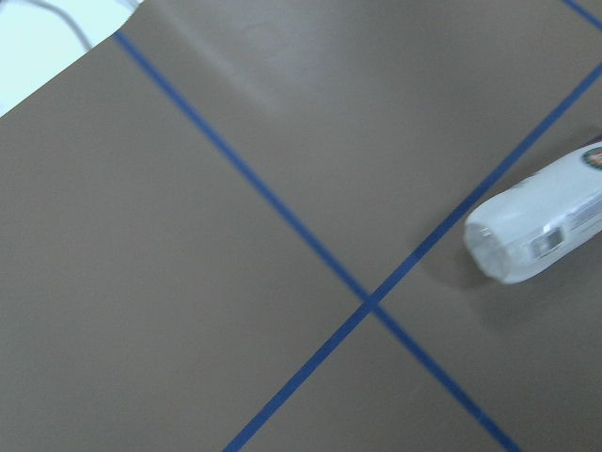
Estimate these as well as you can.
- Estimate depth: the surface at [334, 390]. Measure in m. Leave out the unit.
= 0.391
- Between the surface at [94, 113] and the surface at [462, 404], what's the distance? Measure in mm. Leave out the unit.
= 458
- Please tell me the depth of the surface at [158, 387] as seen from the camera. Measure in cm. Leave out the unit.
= 38.8
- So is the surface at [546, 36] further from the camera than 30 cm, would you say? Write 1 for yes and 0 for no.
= 1
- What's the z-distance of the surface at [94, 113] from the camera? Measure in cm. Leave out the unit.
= 45.4
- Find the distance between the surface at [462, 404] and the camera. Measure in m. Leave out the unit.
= 0.390
